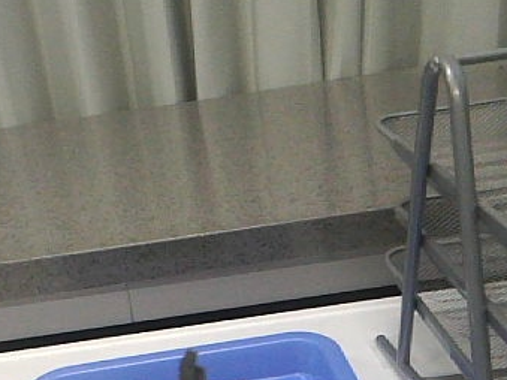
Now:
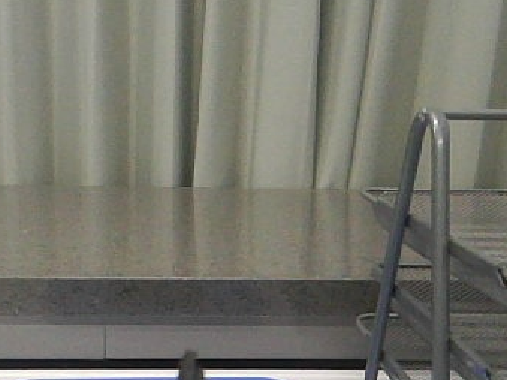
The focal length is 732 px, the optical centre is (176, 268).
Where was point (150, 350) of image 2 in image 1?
[177, 308]
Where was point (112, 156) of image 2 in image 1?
[109, 80]
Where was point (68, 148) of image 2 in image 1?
[62, 80]
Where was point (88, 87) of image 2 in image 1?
[72, 11]
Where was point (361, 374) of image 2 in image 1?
[397, 306]
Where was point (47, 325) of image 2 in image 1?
[69, 299]
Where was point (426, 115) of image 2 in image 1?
[439, 65]
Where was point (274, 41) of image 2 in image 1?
out of view
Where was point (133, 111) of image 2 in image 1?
[124, 28]
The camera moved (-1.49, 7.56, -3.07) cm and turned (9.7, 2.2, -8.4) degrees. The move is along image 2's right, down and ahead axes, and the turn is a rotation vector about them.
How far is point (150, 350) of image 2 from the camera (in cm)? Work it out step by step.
Same point in image 1: (177, 308)
Lens distortion: small
Corrected for the turn = (177, 308) rotated by (-9.7, -2.2, 8.4) degrees = (133, 432)
Shift in y = 432 - 350 = 82 px
Pixels from centre = 432 - 268 = 164 px
Depth = (focal length * move down - pixels from centre * move ahead) / shift = (732 * 7.56 - 164 * (-3.07)) / 82 = (5533.92 - (-503.48)) / 82 = 6037.4 / 82 = 73.6 cm
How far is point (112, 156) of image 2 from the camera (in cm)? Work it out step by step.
Same point in image 1: (109, 80)
Lens distortion: small
Corrected for the turn = (109, 80) rotated by (-9.7, -2.2, 8.4) degrees = (102, 197)
Shift in y = 197 - 156 = 41 px
Pixels from centre = 197 - 268 = -71 px
Depth = (focal length * move down - pixels from centre * move ahead) / shift = (732 * 7.56 - (-71) * (-3.07)) / 41 = (5533.92 - 217.97) / 41 = 5315.95 / 41 = 129.7 cm
